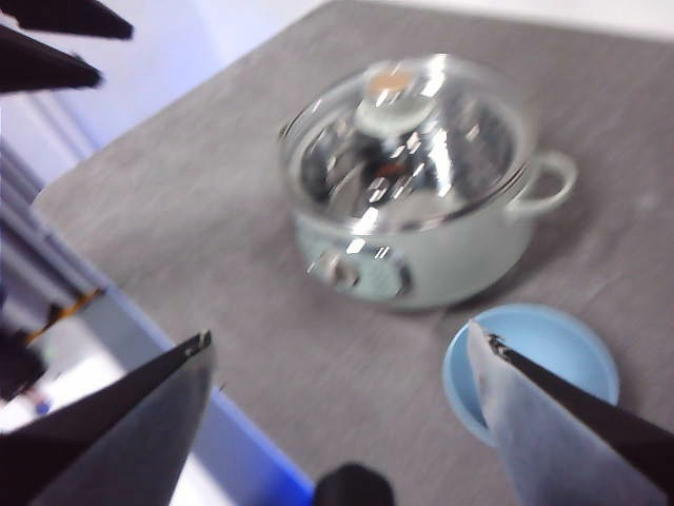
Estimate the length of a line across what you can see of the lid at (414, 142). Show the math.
Real span ≈ 23.1 cm
Edges: (283, 160), (534, 127)
Apparent span = √((534 - 283)² + (160 - 127)²) = 253 px
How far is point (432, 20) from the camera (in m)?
0.86
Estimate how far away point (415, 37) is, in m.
0.83
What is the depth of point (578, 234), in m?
0.49
